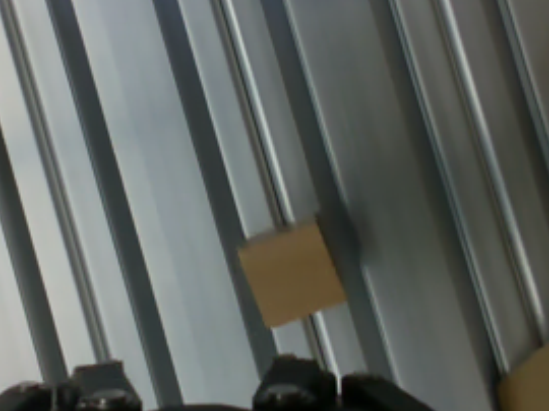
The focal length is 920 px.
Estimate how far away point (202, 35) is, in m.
0.352
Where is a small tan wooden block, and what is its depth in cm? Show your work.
Pixel: (285, 261)
Endpoints: (276, 235), (306, 315)
Size in the image = √((306 - 276)² + (315 - 235)²) = 85 px
Actual size ≈ 3.1 cm
Distance = focal length × actual size / size in the image = 920 × 3.1 / 85 = 33.6 cm
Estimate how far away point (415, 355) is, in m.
0.344
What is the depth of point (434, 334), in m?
0.345
